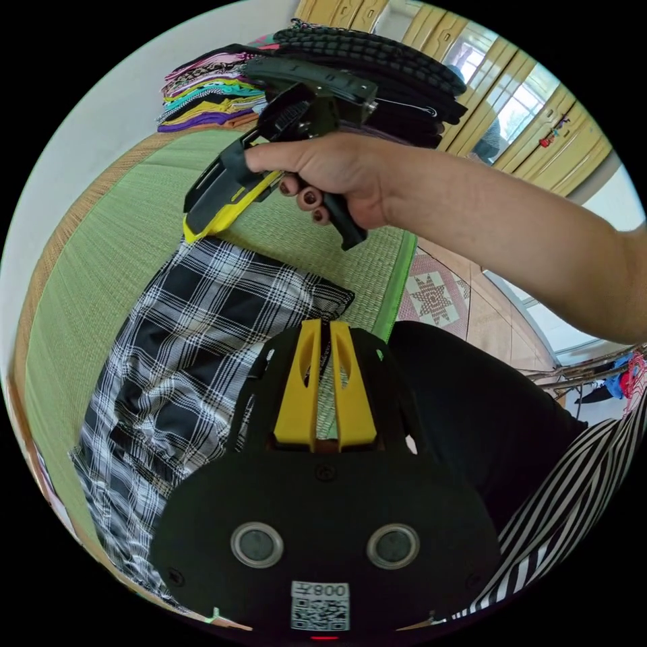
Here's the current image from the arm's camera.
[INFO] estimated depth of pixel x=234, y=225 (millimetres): 226
